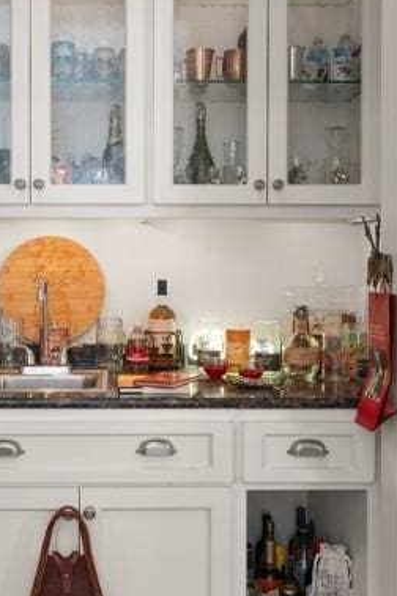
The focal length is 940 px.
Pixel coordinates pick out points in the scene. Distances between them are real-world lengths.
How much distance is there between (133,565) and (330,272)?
1189mm

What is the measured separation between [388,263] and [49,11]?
1.19 m

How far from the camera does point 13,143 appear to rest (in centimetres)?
265

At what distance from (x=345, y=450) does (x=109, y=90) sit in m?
1.21

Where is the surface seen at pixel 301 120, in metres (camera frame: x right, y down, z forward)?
(0.29, -0.51, 2.74)

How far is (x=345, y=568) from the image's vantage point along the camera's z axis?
98.7 inches

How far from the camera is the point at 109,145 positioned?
2711 mm

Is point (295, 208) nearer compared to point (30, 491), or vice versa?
point (30, 491)

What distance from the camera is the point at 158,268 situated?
303cm

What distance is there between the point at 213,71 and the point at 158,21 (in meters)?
0.21

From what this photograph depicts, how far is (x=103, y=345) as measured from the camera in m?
2.96

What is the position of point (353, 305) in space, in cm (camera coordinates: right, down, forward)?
(49, 3, 304)

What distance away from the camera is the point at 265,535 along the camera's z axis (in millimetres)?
2743

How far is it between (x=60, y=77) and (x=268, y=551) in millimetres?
1481

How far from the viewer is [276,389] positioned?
98.7 inches

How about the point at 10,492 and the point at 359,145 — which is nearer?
the point at 10,492

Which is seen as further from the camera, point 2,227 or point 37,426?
point 2,227

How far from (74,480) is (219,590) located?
1.49ft

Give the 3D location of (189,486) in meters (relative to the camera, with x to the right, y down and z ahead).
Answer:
(-0.02, 0.47, 2.34)

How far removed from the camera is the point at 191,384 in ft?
8.45

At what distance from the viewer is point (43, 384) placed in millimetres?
2731
